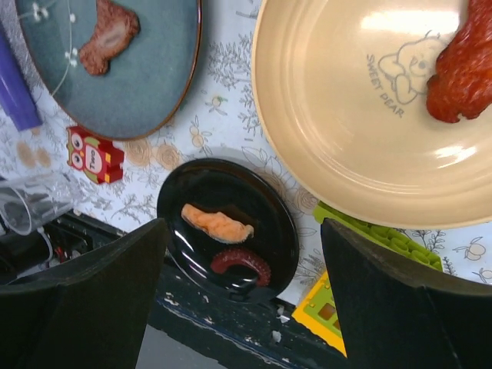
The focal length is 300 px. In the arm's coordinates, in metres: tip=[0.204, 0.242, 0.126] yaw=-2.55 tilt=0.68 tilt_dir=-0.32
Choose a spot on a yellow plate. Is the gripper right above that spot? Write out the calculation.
Yellow plate: at (342, 68)
Where the gripper would land: (295, 179)
Offset right in the picture ≈ 0.021 m
Offset up in the picture ≈ 0.075 m
Picture right, in the arm's axes = (cos(yaw), sin(yaw)) = (cos(-2.55), sin(-2.55)) = (-0.830, -0.558)
Picture up, in the arm's axes = (-sin(yaw), cos(yaw)) = (0.558, -0.830)
Move = offset right × picture right + offset up × picture up = 0.021 × (-0.830, -0.558) + 0.075 × (0.558, -0.830) = (0.024, -0.074) m
New position = tip + move = (0.204, 0.242) + (0.024, -0.074) = (0.228, 0.168) m
Length of the move = √(0.024² + (-0.074)²) = 0.078 m
Lined up (within 0.02 m)? 0.078 ≥ 0.02, so no
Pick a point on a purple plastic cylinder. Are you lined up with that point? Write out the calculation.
Purple plastic cylinder: at (16, 99)
Where the gripper would land: (295, 179)
Offset right in the picture ≈ -0.338 m
Offset up in the picture ≈ 0.046 m
Picture right, in the arm's axes = (cos(yaw), sin(yaw)) = (cos(-2.55), sin(-2.55)) = (-0.830, -0.558)
Picture up, in the arm's axes = (-sin(yaw), cos(yaw)) = (0.558, -0.830)
Move = offset right × picture right + offset up × picture up = -0.338 × (-0.830, -0.558) + 0.046 × (0.558, -0.830) = (0.306, 0.150) m
New position = tip + move = (0.204, 0.242) + (0.306, 0.150) = (0.510, 0.392) m
Length of the move = √(0.306² + 0.150²) = 0.341 m
Lined up (within 0.02 m)? 0.341 ≥ 0.02, so no
